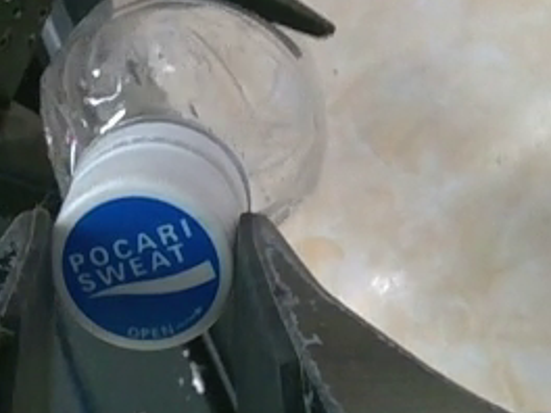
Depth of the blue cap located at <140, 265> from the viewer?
About 0.139 m from the camera.
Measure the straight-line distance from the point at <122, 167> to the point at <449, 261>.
About 0.204 m.
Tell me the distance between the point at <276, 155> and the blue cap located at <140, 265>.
0.059 m
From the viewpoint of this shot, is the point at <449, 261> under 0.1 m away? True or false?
False.
